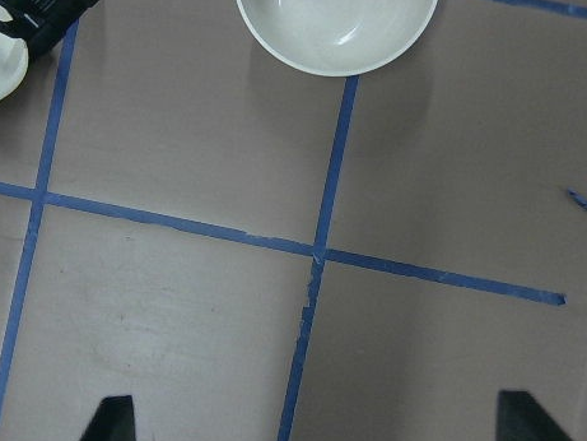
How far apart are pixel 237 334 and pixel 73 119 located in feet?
0.73

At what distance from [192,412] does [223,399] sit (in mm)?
28

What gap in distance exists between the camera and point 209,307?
49.4cm

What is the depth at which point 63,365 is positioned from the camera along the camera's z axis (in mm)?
495

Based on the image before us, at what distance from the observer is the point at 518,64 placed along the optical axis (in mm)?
483

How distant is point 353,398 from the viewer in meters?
0.50

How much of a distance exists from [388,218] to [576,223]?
0.15 metres

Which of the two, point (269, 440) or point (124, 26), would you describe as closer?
point (124, 26)

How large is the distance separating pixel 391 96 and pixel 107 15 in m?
0.24

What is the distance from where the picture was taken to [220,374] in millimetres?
499

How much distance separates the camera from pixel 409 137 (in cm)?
48.7

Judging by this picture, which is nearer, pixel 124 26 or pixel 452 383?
pixel 124 26

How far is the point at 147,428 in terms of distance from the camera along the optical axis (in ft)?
1.64

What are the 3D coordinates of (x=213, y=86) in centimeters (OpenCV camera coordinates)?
(-6.5, -11.0, 48.0)

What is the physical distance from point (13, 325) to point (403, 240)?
0.33m

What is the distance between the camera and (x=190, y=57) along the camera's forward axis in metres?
0.48

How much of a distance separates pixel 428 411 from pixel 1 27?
44.7 cm

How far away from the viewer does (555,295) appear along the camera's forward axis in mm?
499

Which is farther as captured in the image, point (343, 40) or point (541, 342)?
point (541, 342)

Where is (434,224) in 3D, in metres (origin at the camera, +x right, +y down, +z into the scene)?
(0.116, 0.003, 0.494)

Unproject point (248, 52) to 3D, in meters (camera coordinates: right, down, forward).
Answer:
(-0.036, -0.136, 0.478)
